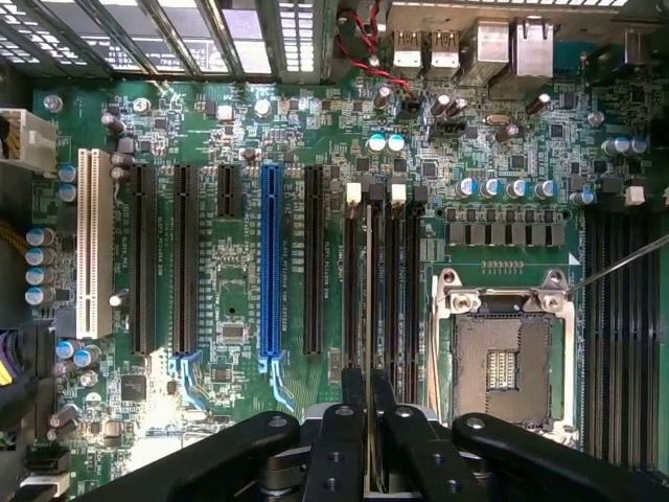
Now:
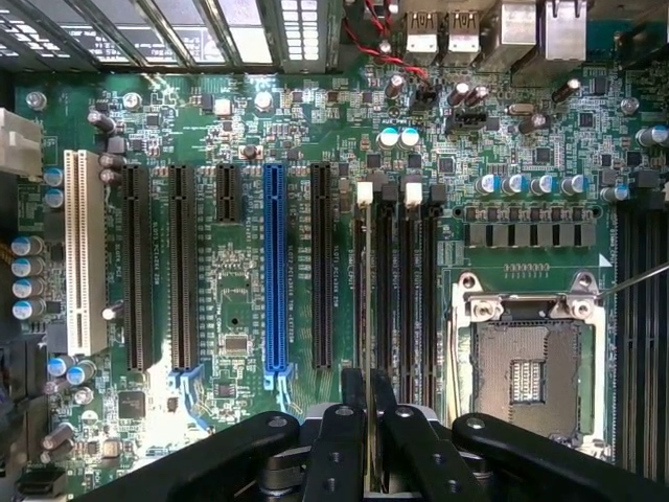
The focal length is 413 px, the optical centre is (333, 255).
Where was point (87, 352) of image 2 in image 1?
[94, 336]
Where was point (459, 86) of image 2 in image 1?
[440, 97]
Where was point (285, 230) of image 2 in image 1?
[281, 227]
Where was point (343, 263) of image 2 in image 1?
[333, 257]
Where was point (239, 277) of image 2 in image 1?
[237, 269]
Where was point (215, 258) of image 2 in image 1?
[215, 252]
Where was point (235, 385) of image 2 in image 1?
[231, 370]
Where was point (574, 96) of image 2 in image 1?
[546, 109]
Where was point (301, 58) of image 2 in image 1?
[298, 69]
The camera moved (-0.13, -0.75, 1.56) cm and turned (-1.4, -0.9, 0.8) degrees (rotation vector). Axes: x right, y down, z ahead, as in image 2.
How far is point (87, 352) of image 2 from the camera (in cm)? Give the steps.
In image 1: (94, 336)
Lens distortion: small
With the camera's turn undone = (94, 336) rotated by (1.4, 0.9, -0.8) degrees = (105, 328)
Disparity in y = 328 - 352 = -24 px
Pixels from centre = 328 - 255 = 73 px
Depth = (focal length * move down - pixels from centre * move ahead) / disparity = (413 * (-0.75) - 73 * 1.56) / (-24) = (-309.75 - 113.88) / (-24) = -423.63 / (-24) = 17.7 cm
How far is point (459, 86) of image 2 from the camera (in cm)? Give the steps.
In image 1: (440, 97)
Lens distortion: small
With the camera's turn undone = (440, 97) rotated by (1.4, 0.9, -0.8) degrees = (446, 83)
Disparity in x = 446 - 459 = -13 px
Pixels from centre = 446 - 333 = 113 px
Depth = (focal length * move right - pixels from centre * move ahead) / disparity = (413 * (-0.13) - 113 * 1.56) / (-13) = (-53.69 - 176.28) / (-13) = -229.97 / (-13) = 17.7 cm
